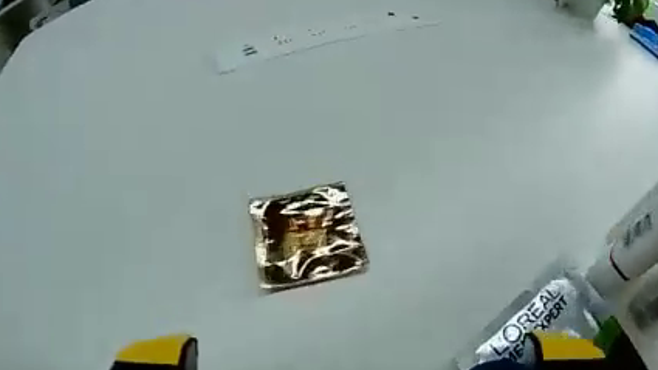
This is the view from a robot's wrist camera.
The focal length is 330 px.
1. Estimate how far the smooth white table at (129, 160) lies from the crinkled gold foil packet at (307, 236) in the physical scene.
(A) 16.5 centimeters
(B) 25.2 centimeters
A
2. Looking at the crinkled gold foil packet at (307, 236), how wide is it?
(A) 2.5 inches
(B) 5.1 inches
A
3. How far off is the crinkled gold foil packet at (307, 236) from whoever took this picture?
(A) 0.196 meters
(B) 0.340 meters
A
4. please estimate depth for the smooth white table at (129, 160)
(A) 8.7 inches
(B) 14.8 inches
A
